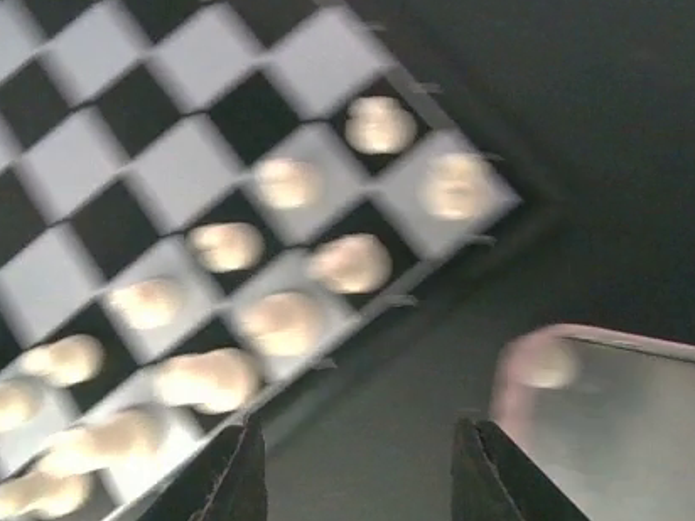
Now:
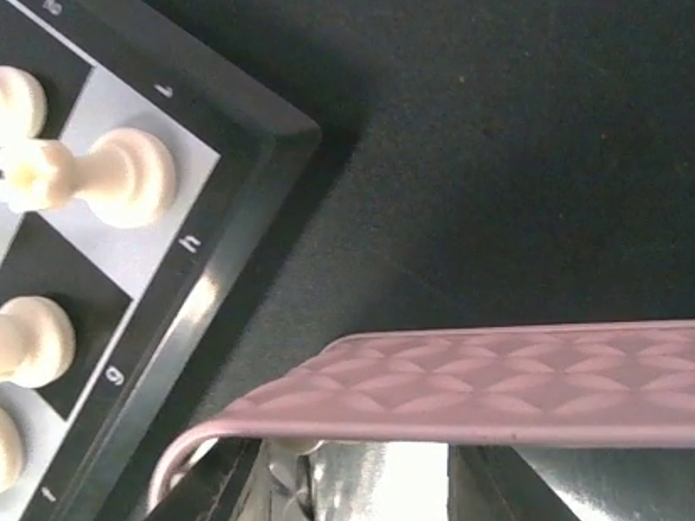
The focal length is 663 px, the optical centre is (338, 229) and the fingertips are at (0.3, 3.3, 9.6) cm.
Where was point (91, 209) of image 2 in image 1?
[417, 201]
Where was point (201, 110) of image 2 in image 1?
[513, 172]
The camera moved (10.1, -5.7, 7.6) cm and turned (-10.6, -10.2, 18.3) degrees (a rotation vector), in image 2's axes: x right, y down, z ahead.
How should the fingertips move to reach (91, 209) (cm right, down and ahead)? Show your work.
In image 1: (417, 201)
Lens distortion: small
Without the rotation = (417, 201) rotated by (10.6, 10.2, -18.3) degrees = (509, 29)
Shift in x = 509 - 91 = 418 px
Pixels from centre = 509 - 338 = 171 px
Depth = (focal length * move right - pixels from centre * move ahead) / shift = (663 * 10.1 - 171 * 7.6) / 418 = (6696.3 - 1299.6) / 418 = 5396.7 / 418 = 12.9 cm
Right of the camera = (x - centre x) * depth / focal length = (91 - 338) * 12.9 / 663 = -4.8 cm
Down from the camera = (y - centre y) * depth / focal length = (209 - 229) * 12.9 / 663 = -0.4 cm
From the fingertips = (right, down, depth) - fingertips = (-4.8, -0.4, 12.9) - (0.3, 3.3, 9.6) = (-5.1, -3.7, 3.3) cm
Would closing now pinch that exact spot? no
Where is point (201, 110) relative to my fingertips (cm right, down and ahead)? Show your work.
In image 1: (513, 172)
Lens distortion: small
Without the rotation = (513, 172) rotated by (10.6, 10.2, -18.3) degrees = (605, -40)
Shift in x = 605 - 201 = 404 px
Pixels from centre = 605 - 338 = 267 px
Depth = (focal length * move right - pixels from centre * move ahead) / shift = (663 * 10.1 - 267 * 7.6) / 404 = (6696.3 - 2029.2) / 404 = 4667.1 / 404 = 11.6 cm
Right of the camera = (x - centre x) * depth / focal length = (201 - 338) * 11.6 / 663 = -2.4 cm
Down from the camera = (y - centre y) * depth / focal length = (110 - 229) * 11.6 / 663 = -2.1 cm
From the fingertips = (right, down, depth) - fingertips = (-2.4, -2.1, 11.6) - (0.3, 3.3, 9.6) = (-2.7, -5.4, 2.0) cm
Would closing now pinch that exact spot? no
